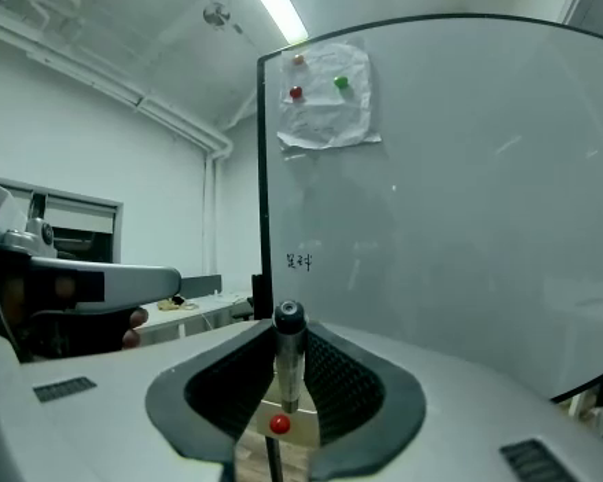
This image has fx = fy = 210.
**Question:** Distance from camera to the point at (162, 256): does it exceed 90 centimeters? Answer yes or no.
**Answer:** yes

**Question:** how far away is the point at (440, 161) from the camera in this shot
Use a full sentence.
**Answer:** The depth of the point at (440, 161) is 30.9 centimeters.

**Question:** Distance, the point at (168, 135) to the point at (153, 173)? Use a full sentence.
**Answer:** Measured point to point, the point at (168, 135) and the point at (153, 173) are 60.1 centimeters apart.

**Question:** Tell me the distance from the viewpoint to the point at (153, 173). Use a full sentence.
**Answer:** The distance from the camera to the point at (153, 173) is 198.4 centimeters.

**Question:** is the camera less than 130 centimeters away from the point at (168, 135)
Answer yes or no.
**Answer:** no

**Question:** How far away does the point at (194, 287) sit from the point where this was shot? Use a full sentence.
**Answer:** The point at (194, 287) lies at roughly 224.7 centimeters from the camera.

